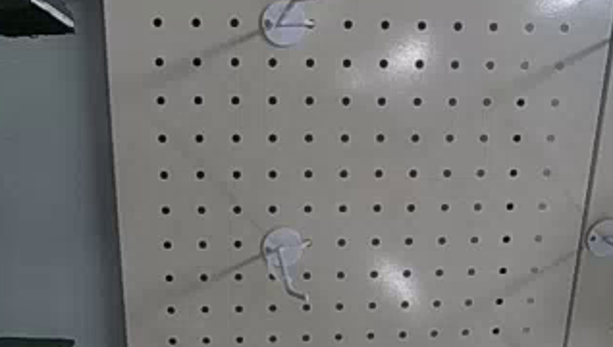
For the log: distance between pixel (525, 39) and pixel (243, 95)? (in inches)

About 9 inches, straight-line.

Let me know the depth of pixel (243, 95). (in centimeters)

33 centimeters, roughly.

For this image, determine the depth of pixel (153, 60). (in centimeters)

Somewhere near 31 centimeters.

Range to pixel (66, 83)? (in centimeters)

About 33 centimeters.

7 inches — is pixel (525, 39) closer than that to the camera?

no

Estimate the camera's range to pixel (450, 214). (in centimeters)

Pixel (450, 214) sits about 36 centimeters away.

